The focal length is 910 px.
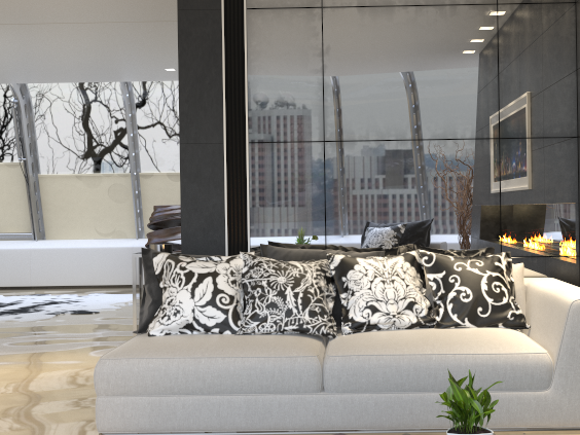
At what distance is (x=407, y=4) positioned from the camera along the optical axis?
5915 mm

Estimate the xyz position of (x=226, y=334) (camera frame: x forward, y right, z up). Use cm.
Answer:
(512, -35, -65)

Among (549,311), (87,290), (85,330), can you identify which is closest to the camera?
(549,311)

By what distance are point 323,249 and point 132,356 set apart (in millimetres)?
1711

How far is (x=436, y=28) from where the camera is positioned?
5.90m

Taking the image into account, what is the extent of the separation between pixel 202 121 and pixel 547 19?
2356 millimetres

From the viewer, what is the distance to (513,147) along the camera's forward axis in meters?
5.87

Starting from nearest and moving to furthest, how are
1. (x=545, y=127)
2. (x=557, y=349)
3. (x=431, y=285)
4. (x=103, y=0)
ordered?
1. (x=557, y=349)
2. (x=431, y=285)
3. (x=545, y=127)
4. (x=103, y=0)

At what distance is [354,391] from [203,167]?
2081 mm

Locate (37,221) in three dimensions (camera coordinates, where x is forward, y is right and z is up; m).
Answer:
(14.15, -3.84, -0.06)

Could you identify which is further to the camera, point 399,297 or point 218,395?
point 399,297

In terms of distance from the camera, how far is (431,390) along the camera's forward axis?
14.9ft

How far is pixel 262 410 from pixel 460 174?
219cm

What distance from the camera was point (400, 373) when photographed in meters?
4.55

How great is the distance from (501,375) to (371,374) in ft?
2.13

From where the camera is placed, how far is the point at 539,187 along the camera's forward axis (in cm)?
587

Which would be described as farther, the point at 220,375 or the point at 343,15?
the point at 343,15

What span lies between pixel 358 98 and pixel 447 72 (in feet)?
1.99

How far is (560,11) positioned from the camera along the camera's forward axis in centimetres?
584

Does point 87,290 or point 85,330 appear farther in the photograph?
point 87,290

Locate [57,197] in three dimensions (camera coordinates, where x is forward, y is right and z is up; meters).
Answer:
(14.17, -3.55, 0.30)

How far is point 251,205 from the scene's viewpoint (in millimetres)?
6002

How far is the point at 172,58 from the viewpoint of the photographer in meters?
10.5
